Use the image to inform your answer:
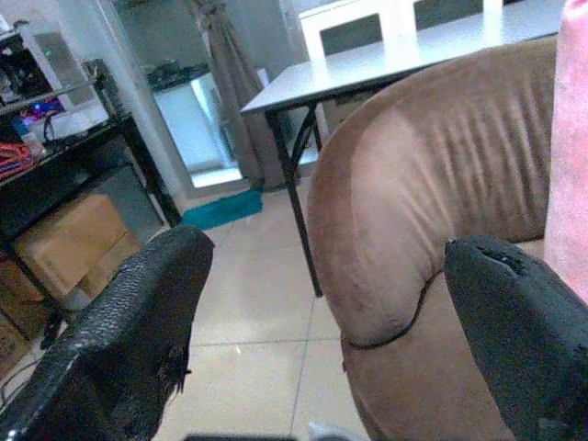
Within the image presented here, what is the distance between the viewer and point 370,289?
1.963 feet

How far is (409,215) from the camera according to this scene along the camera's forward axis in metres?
0.694

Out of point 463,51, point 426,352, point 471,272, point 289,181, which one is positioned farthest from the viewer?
point 289,181

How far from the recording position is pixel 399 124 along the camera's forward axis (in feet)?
2.403

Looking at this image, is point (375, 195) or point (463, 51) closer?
point (375, 195)

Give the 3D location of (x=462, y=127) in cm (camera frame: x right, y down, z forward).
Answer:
(31.9, -18.1, 73.5)

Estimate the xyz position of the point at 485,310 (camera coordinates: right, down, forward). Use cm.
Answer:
(4.0, 2.0, 8.1)

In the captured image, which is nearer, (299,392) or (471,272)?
(471,272)

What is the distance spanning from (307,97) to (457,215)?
18.48 inches

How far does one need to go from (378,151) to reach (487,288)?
2.096 feet

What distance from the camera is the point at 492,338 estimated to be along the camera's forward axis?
7.9 centimetres

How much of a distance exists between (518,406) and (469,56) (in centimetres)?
87.0

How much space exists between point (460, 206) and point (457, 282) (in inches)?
28.15

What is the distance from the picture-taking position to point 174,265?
7.6cm

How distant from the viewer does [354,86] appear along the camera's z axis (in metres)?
0.921

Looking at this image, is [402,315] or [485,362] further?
[402,315]

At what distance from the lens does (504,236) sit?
777 mm

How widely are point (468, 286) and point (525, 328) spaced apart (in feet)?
0.070

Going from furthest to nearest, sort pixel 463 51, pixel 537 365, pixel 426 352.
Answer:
pixel 463 51 > pixel 426 352 > pixel 537 365

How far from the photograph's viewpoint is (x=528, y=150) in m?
0.725

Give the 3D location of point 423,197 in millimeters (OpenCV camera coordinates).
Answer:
(236, -42, 720)

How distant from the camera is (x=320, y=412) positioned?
0.982 metres

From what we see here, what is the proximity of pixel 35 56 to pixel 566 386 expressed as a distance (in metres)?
1.859
